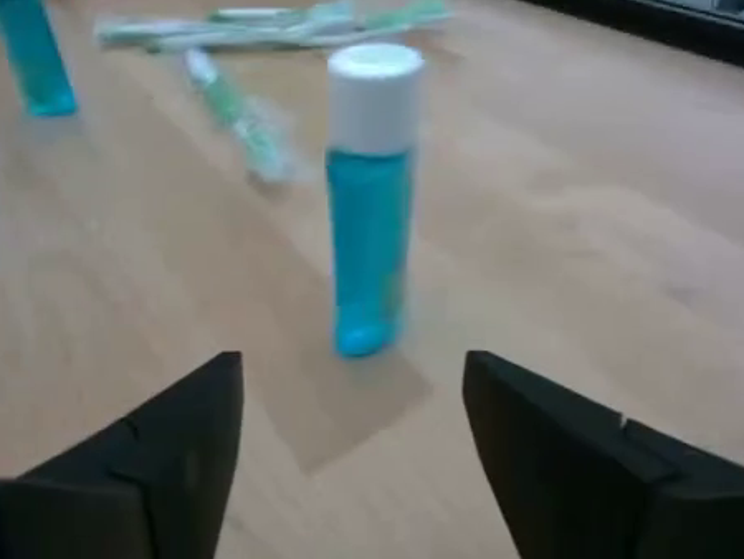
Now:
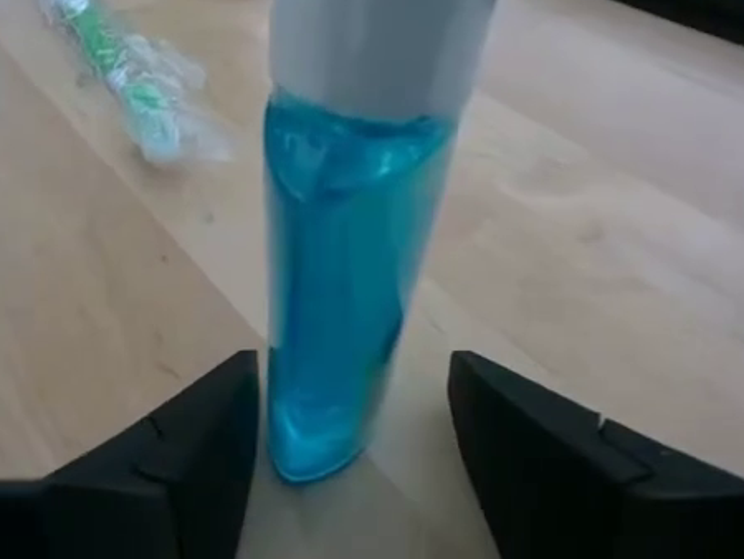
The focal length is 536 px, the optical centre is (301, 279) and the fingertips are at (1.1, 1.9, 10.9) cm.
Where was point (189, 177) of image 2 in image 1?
[289, 190]
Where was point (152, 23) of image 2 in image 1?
[259, 85]
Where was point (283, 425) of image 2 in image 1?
[340, 325]
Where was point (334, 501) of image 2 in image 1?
[373, 370]
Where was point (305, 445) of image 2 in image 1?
[352, 334]
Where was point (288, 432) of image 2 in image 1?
[343, 328]
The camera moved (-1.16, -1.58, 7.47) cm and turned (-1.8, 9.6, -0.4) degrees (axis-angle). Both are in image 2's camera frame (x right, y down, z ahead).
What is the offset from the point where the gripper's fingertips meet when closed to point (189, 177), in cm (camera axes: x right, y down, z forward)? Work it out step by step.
Match in image 1: (289, 190)
Lens distortion: small
Without the rotation = (289, 190) rotated by (1.8, -9.6, 0.4) degrees = (198, 170)
Disparity in x = 198 − 189 = 9 px, too small to triangulate
Depth ≈ 14.6 cm
Right of the camera = (x − centre x) × depth ÷ focal length = (189 − 301) × 14.6 ÷ 536 = -3.1 cm
Down from the camera = (y − centre y) × depth ÷ focal length = (177 − 279) × 14.6 ÷ 536 = -2.8 cm
Offset = (right, down, depth) − fingertips = (-3.1, -2.8, 14.6) − (1.1, 1.9, 10.9) = (-4.2, -4.7, 3.7) cm
If I closed now, would that point be between the fingertips? no
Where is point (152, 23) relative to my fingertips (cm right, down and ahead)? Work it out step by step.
Match in image 1: (259, 85)
Lens distortion: small
Without the rotation = (259, 85) rotated by (1.8, -9.6, 0.4) degrees = (167, 59)
Disparity in y = 59 − 23 = 36 px
Pixels from centre = 59 − 279 = -220 px
Depth = (focal length × move down − pixels from centre × move ahead) ÷ disparity = (536 × (-1.58) − (-220) × 7.47) ÷ 36 = (-846.88 − (-1643.4)) ÷ 36 = 796.52 ÷ 36 = 22.1 cm
Right of the camera = (x − centre x) × depth ÷ focal length = (152 − 301) × 22.1 ÷ 536 = -6.1 cm
Down from the camera = (y − centre y) × depth ÷ focal length = (23 − 279) × 22.1 ÷ 536 = -10.6 cm
Offset = (right, down, depth) − fingertips = (-6.1, -10.6, 22.1) − (1.1, 1.9, 10.9) = (-7.2, -12.5, 11.2) cm
If I closed now, would that point be between the fingertips? no
